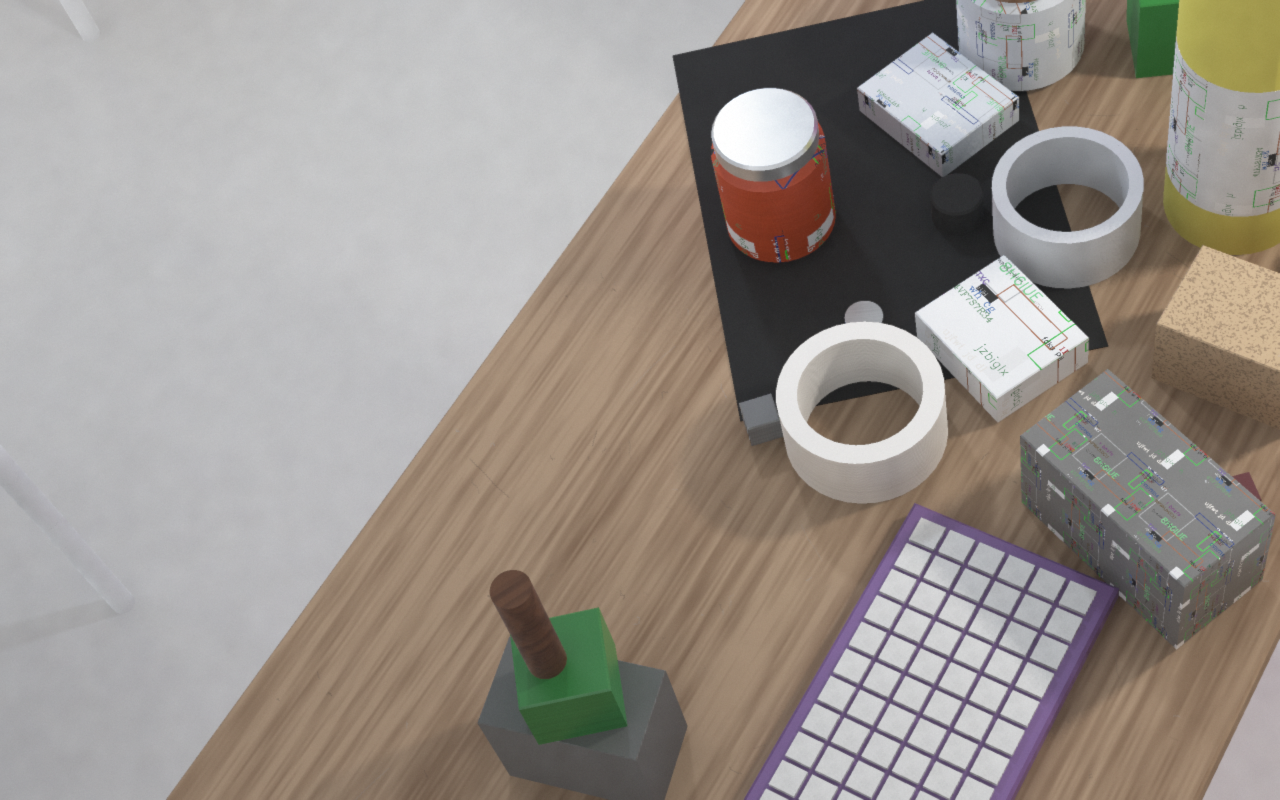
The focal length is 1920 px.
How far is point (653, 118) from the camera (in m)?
2.609
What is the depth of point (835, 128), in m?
1.334
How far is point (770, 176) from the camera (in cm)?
120.3
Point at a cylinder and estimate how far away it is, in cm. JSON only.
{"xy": [528, 624], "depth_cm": 95.3}
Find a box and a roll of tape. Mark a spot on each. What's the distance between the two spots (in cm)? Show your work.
Box: pixel (938, 104), depth ≈ 129.6 cm
Roll of tape: pixel (1068, 166), depth ≈ 125.8 cm
Difference in the image plane ≈ 9.2 cm
Depth difference = 129.6 - 125.8 = 3.8 cm
Total distance = sqrt(difference in the image plane^2 + depth difference^2) = sqrt(9.2^2 + 3.8^2) = 10.0 cm
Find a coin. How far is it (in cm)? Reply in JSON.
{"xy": [864, 312], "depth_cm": 124.5}
